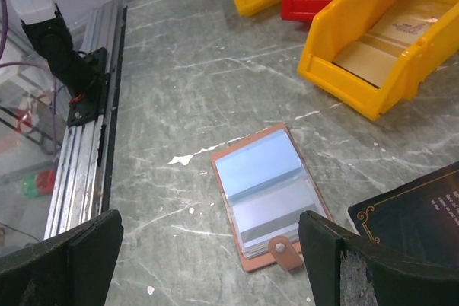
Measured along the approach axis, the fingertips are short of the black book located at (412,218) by 6.0 cm.
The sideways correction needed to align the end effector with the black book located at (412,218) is 17.3 cm to the right.
